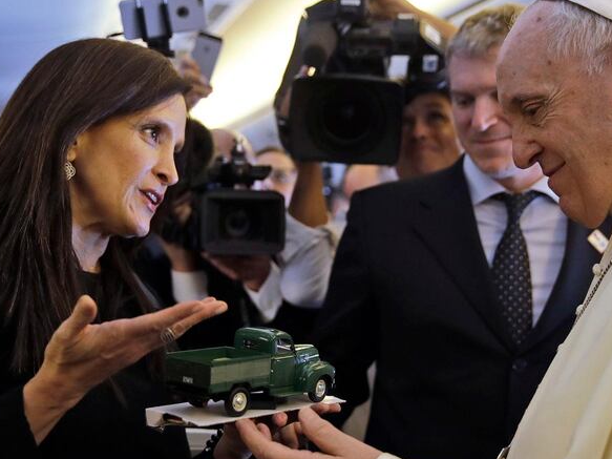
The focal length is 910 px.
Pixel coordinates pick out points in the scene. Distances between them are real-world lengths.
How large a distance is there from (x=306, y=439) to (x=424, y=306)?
2.65 ft

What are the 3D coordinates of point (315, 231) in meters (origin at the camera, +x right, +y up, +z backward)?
(0.04, -0.01, -3.45)

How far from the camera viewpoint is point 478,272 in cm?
268

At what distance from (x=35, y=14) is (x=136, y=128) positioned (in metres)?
5.31

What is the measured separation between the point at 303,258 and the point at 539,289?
1.01 metres

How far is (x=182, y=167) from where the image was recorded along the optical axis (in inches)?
101

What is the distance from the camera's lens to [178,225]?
11.3 ft

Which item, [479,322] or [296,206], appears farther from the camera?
[296,206]

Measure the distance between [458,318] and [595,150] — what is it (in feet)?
3.03

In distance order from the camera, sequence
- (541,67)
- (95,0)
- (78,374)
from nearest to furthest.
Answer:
(78,374) < (541,67) < (95,0)

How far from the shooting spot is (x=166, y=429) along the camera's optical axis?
2.01 metres

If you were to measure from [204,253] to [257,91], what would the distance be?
6236 mm

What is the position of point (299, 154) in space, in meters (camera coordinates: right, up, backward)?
(-0.02, 0.26, -3.20)

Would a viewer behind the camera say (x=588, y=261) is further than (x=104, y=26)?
No

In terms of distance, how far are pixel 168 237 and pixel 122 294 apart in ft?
3.98

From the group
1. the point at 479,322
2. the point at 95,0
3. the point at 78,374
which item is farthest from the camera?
the point at 95,0

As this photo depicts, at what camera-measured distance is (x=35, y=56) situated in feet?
27.0

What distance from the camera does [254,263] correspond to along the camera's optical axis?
3.43m

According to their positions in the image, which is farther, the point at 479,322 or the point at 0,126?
the point at 479,322

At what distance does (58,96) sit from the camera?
195 cm

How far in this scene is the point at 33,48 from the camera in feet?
26.1

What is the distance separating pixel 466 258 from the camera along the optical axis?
2.73m

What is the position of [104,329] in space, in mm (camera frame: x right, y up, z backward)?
(-301, -149, -1359)
